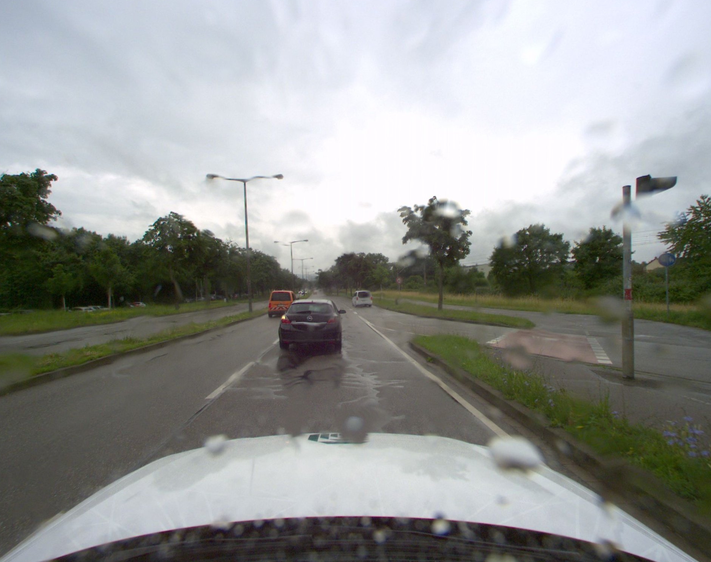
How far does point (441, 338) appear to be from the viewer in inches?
423

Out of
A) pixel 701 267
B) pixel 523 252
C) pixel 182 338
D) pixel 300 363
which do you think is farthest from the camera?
pixel 523 252

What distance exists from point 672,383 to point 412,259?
1106 inches

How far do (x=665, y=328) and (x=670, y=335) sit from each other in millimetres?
1506

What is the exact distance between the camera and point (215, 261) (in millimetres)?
54376

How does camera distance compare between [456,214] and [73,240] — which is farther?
[73,240]

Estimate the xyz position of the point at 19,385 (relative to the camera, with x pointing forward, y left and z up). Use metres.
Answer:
(5.74, 5.68, -1.74)

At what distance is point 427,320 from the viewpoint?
69.4 feet

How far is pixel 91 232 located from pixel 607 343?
295ft

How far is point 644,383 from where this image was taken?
611 centimetres

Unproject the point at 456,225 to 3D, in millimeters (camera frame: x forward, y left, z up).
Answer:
(26175, -6966, 3741)

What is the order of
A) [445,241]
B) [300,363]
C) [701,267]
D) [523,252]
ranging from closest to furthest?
[300,363], [445,241], [701,267], [523,252]

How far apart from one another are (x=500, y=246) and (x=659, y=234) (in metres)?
19.2

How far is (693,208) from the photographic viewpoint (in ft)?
145

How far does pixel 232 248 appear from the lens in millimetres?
64642

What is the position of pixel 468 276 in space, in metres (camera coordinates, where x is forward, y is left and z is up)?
(63.59, -18.97, 0.65)

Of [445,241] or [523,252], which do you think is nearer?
[445,241]

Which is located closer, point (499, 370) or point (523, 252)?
point (499, 370)

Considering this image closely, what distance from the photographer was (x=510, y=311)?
979 inches

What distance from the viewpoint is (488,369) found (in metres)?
6.30

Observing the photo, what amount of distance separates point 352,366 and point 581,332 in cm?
1164

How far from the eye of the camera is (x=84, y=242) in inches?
2645

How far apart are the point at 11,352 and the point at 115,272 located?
2039 centimetres
